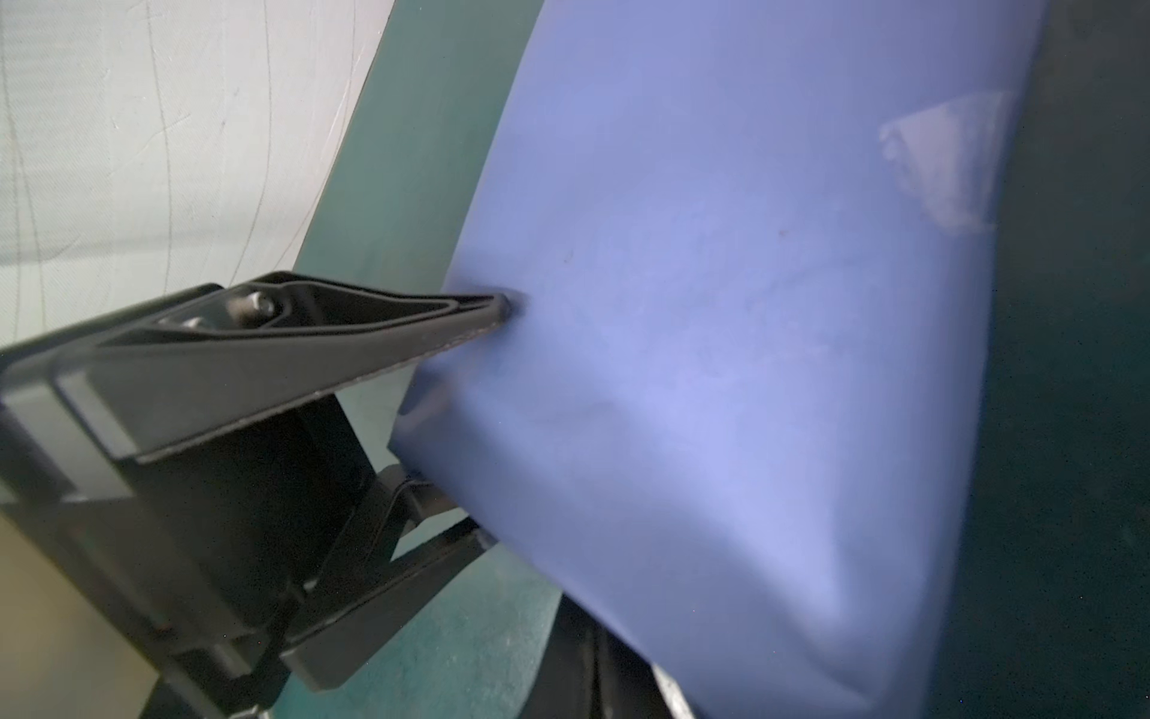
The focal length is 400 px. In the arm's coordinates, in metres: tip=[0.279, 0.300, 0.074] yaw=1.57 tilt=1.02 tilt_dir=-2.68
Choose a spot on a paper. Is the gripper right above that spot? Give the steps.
Paper: at (716, 342)
Where the gripper would land: (587, 576)
Offset right in the picture ~ 0.043 m
Offset up in the picture ~ 0.038 m
Picture right, in the arm's axes = (cos(yaw), sin(yaw)) = (cos(1.57), sin(1.57)) = (0.001, 1.000)
Picture up, in the arm's axes = (-sin(yaw), cos(yaw)) = (-1.000, 0.001)
Move = offset right * picture right + offset up * picture up = 0.043 * (0.001, 1.000) + 0.038 * (-1.000, 0.001) = (-0.038, 0.043) m
Target = tip + move = (0.279, 0.300) + (-0.038, 0.043) = (0.241, 0.343) m
Length of the move = sqrt((-0.038)**2 + 0.043**2) = 0.057 m
Lined up (within 0.02 m)? 0.057 >= 0.02, so no
